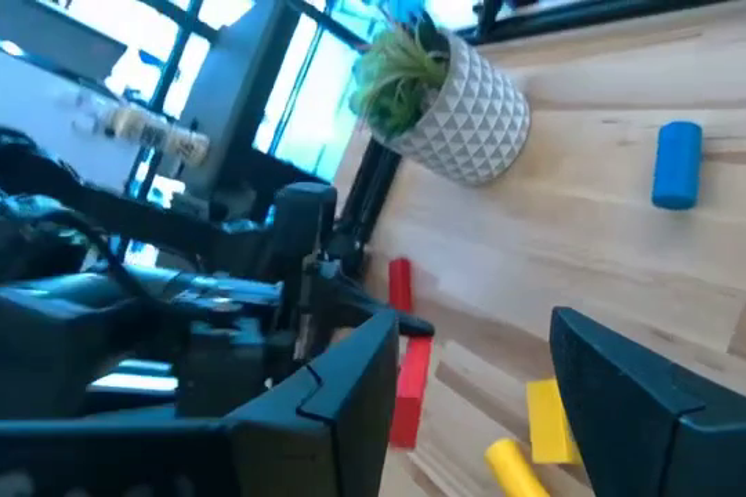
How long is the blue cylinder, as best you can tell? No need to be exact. I make the blue cylinder about 0.07 m.
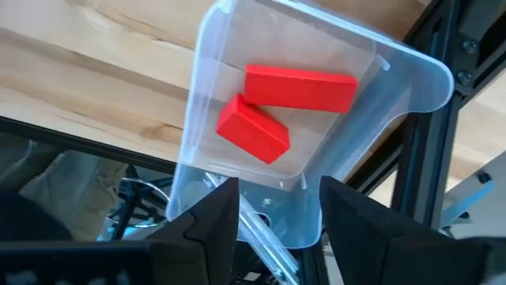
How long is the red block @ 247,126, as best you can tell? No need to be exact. I make the red block @ 247,126 about 0.07 m.
